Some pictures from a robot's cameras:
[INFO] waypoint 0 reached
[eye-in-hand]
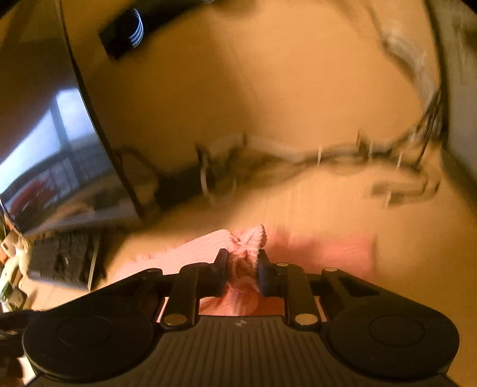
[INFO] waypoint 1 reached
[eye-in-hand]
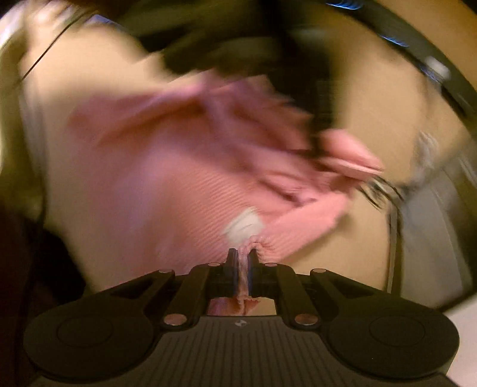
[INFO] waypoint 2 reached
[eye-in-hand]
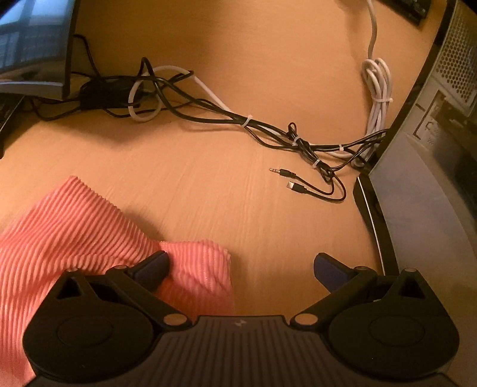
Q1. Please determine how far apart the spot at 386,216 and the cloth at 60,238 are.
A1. The distance is about 308 millimetres.

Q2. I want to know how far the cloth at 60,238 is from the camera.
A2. Roughly 92 millimetres from the viewpoint.

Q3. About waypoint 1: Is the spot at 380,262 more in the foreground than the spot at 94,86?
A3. no

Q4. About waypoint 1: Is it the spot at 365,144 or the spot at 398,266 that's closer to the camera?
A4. The spot at 398,266 is closer.

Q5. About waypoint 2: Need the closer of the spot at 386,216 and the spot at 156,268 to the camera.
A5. That would be the spot at 156,268.

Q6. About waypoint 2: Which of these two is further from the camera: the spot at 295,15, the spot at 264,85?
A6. Looks like the spot at 264,85.

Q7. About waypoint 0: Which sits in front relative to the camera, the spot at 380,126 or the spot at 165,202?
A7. The spot at 380,126 is in front.

